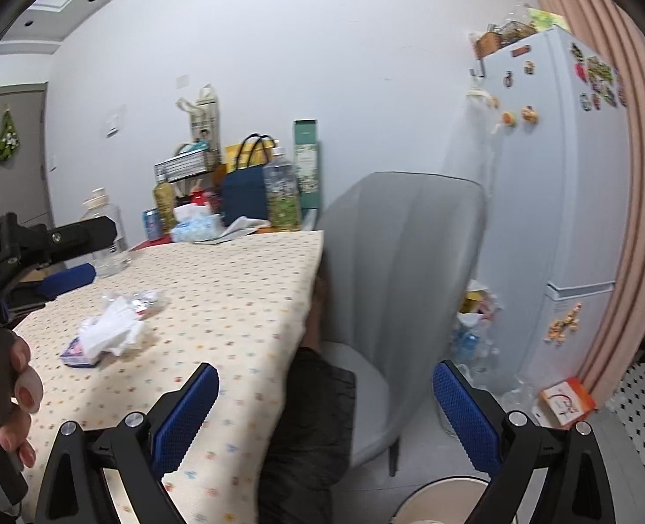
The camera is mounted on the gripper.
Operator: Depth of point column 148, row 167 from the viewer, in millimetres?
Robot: The camera is 1077 mm from point column 148, row 167.
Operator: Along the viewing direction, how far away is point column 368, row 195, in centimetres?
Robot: 66.1 cm from the camera.
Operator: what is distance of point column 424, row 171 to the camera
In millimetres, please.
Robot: Somewhere near 1038 mm.
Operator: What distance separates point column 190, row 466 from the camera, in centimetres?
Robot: About 13.8 cm from the camera.
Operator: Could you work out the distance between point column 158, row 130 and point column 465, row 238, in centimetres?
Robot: Close to 132.7 cm.
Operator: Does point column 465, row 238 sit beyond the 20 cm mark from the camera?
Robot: yes
